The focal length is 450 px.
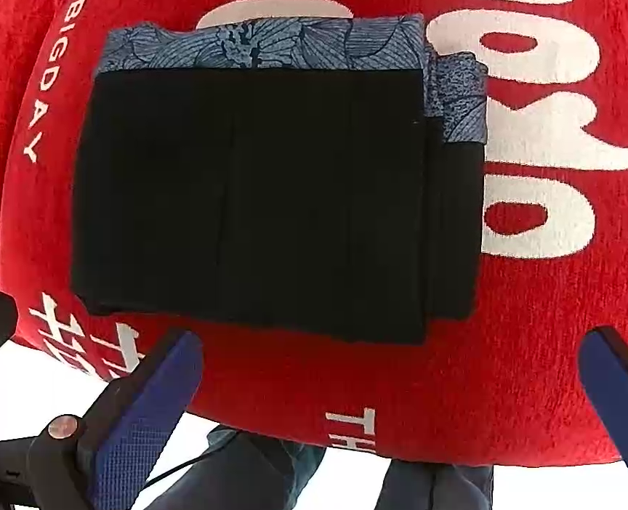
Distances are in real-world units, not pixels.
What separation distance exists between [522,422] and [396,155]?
0.213 metres

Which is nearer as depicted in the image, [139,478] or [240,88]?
[139,478]

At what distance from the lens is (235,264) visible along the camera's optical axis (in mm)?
255

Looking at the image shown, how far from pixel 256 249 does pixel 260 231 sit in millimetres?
11

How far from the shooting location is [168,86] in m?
0.281

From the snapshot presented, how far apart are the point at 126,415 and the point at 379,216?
18.2 centimetres

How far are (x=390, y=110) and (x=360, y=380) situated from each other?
0.614 ft

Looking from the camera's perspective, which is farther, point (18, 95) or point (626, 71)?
point (18, 95)

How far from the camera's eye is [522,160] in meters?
0.291

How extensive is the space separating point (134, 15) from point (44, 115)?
0.138 meters

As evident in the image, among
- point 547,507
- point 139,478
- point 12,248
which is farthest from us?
point 547,507

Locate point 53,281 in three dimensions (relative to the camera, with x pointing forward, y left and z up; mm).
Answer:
(374, 249, -32)

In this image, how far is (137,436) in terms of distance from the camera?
3.44 inches

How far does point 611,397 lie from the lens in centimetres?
8.6

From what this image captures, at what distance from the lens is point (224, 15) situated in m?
0.343

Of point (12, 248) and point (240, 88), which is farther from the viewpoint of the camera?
point (12, 248)

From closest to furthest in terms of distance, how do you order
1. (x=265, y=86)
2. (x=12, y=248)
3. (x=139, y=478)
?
(x=139, y=478)
(x=265, y=86)
(x=12, y=248)

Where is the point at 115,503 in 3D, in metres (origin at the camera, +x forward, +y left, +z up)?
(0.075, 0.042, -0.051)

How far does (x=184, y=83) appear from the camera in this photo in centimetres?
27.9

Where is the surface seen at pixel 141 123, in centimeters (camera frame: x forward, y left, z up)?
(28.4, 12.2, 8.5)

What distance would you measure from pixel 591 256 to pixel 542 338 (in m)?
0.070

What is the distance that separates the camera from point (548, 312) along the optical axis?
0.936 ft

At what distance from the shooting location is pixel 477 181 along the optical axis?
24.5 cm
